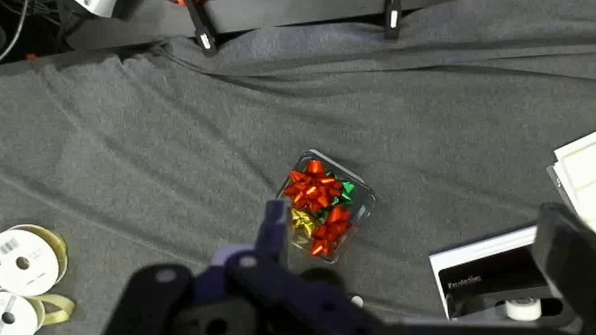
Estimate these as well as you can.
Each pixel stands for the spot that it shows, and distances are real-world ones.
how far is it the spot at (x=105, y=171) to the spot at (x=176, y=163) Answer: 9.9cm.
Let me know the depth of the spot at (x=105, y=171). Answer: 64.9cm.
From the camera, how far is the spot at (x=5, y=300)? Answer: 68.6cm.
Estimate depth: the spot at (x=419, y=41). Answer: 56.8cm.
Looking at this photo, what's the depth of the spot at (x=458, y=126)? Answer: 59.7cm.
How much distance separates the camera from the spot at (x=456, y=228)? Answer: 63.1cm.
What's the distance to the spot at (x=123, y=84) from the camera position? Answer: 61.7cm.
